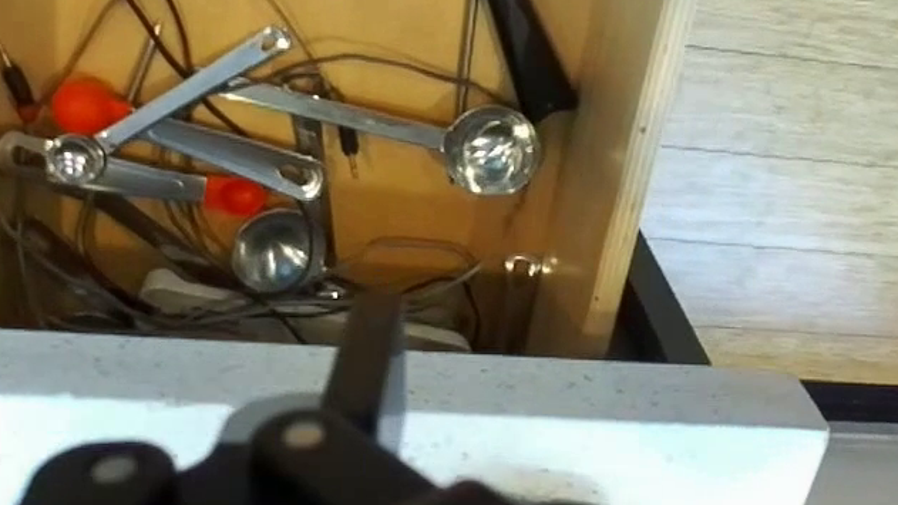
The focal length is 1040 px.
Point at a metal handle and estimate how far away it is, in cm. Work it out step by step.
Location: (268, 41)
Edge pixels: (98, 141), (288, 32)
Size in pixels = sqrt((288 - 98)^2 + (141 - 32)^2) = 219 px
Real size ≈ 9.0 cm
Depth = focal length * real size / size in pixels = 1040 * 9.0 / 219 = 42.7 cm
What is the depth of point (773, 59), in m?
1.313
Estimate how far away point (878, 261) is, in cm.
148.7
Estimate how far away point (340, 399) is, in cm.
12.5
